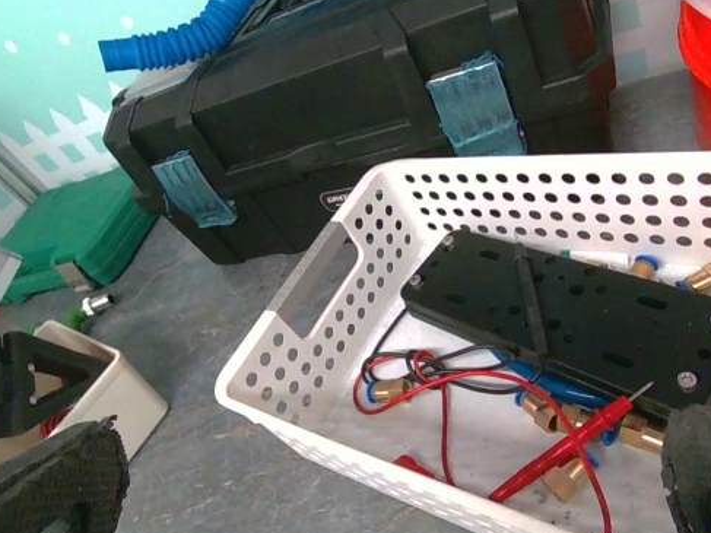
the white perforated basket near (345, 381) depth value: 395mm
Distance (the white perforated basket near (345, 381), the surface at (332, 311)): 50mm
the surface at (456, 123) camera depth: 366mm
